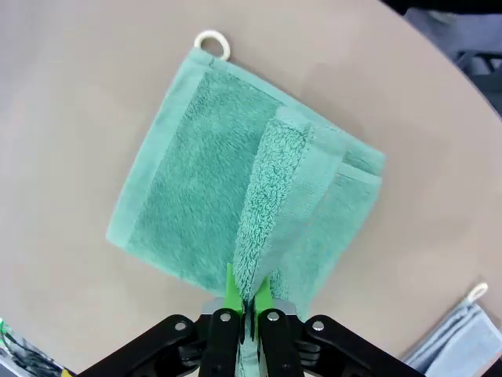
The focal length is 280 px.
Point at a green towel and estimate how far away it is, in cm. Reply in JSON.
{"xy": [235, 189], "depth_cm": 20.8}
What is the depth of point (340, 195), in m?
0.211
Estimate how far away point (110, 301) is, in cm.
27.3
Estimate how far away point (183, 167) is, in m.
0.204
